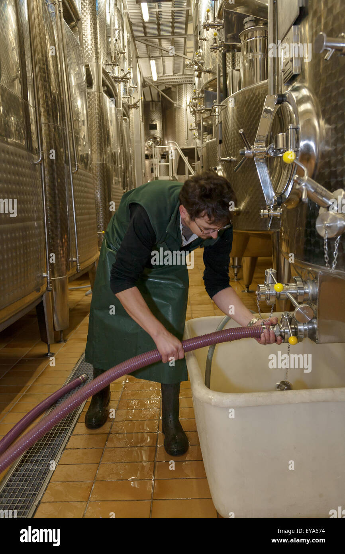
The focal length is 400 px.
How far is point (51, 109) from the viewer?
98.2 inches

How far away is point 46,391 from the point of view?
6.64ft

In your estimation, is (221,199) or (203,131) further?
(203,131)

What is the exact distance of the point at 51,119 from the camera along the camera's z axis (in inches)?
98.1

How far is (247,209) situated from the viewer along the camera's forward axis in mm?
2789

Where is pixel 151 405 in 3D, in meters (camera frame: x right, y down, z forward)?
(-0.10, 0.61, 1.88)

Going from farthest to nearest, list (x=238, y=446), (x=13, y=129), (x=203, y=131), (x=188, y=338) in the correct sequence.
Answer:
(x=203, y=131), (x=13, y=129), (x=188, y=338), (x=238, y=446)

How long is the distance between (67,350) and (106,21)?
4.47 m

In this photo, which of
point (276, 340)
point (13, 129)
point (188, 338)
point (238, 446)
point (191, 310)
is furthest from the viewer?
point (191, 310)

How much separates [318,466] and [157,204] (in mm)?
874

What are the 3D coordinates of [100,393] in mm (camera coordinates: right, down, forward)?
(-311, 502, 1709)

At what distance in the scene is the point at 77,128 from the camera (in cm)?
316

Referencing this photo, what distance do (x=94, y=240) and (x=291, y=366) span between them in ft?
8.16

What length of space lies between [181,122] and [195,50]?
4747mm

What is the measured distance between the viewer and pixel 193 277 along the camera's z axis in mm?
5113

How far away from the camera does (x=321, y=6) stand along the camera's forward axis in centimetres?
95

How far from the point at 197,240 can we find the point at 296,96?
55 centimetres

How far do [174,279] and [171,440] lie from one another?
1.97 ft

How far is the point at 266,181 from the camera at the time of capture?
113cm

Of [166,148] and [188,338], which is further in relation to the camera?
[166,148]

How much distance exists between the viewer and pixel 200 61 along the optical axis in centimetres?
546

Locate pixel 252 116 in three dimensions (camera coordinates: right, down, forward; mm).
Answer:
(534, -1066, 2637)

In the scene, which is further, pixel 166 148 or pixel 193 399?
pixel 166 148
